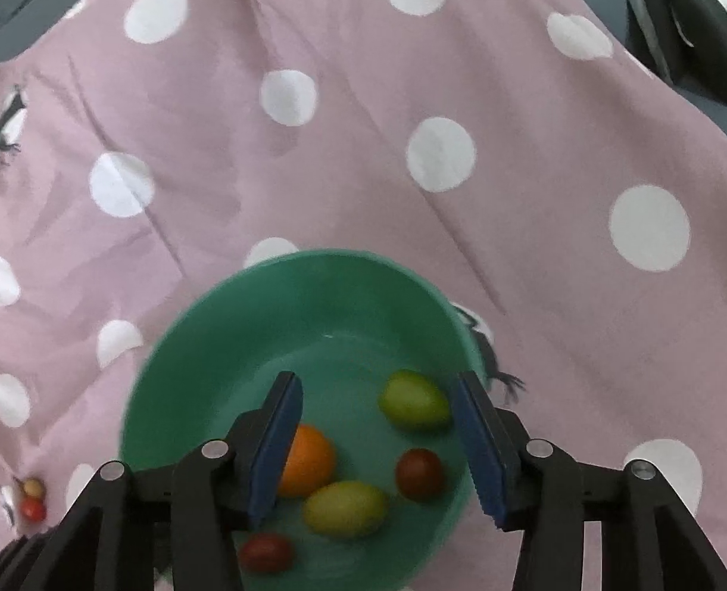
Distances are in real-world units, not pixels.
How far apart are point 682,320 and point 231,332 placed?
322 millimetres

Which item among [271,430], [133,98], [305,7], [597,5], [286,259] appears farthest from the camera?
[597,5]

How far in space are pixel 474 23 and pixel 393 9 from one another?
8.4cm

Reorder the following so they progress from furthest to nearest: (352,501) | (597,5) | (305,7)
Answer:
(597,5) → (305,7) → (352,501)

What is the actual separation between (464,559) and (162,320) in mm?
357

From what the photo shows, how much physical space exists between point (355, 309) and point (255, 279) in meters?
0.07

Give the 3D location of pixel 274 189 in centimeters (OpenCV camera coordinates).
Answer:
(-9.3, -10.9, 36.4)

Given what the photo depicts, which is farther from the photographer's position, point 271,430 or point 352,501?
point 352,501

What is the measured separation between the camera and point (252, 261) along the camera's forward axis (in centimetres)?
36.9

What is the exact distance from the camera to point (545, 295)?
0.843 ft

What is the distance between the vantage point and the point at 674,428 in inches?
6.46

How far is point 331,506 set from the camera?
16.3cm

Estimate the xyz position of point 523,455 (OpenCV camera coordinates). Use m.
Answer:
(0.036, 0.037, 0.072)

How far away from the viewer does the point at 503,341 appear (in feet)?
0.84

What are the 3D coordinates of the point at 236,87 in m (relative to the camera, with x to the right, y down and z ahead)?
(-0.130, -0.206, 0.311)

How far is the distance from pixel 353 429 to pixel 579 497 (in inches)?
7.08

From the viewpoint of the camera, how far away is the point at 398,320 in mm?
218

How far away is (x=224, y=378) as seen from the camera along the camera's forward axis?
250mm

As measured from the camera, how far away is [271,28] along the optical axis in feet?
1.04

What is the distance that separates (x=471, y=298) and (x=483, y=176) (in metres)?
0.10

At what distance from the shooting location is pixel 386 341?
0.779 ft

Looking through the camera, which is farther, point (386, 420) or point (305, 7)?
point (305, 7)

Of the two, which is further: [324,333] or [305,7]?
[305,7]
